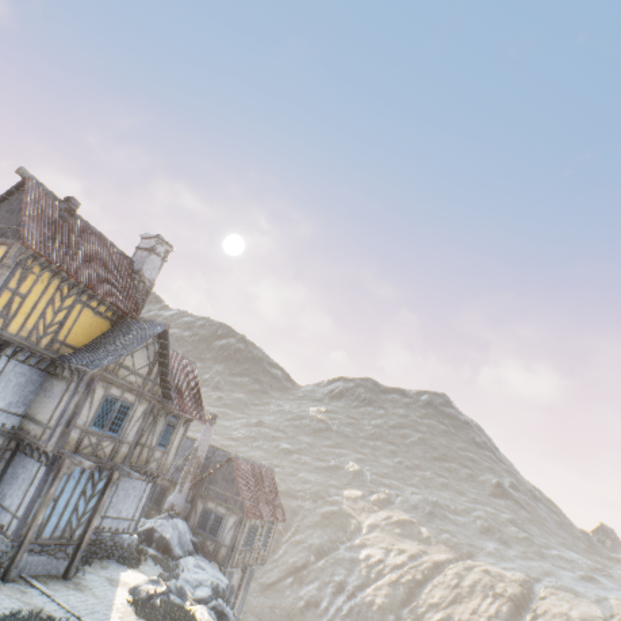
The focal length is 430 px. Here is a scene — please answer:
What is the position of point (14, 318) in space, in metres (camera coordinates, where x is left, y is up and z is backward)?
(10.68, -0.28, -14.86)

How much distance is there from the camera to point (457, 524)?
78207 mm

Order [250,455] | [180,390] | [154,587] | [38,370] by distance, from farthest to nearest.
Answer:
[250,455]
[180,390]
[154,587]
[38,370]

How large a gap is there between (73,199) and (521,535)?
89780 mm

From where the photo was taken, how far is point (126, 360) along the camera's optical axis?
706 inches

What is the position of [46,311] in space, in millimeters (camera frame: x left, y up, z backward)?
(10182, -31, -15975)

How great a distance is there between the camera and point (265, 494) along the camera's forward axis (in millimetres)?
33049

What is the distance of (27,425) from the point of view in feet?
53.7

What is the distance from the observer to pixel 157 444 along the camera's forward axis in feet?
72.1

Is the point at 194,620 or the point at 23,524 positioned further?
the point at 194,620

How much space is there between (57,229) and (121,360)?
236 inches

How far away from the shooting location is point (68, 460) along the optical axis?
15.9 meters

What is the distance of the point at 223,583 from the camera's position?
77.9 ft

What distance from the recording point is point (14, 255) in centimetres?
1437

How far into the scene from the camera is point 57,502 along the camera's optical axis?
641 inches

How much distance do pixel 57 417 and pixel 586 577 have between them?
8216cm

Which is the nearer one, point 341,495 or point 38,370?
point 38,370

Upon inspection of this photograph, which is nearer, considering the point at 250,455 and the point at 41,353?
the point at 41,353

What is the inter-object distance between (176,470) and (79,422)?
686 inches

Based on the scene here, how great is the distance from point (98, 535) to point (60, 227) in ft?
45.4

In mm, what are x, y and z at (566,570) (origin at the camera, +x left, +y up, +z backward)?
(-37919, -38403, -73443)

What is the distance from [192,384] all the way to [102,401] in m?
8.27

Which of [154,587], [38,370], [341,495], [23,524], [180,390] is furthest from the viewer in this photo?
[341,495]
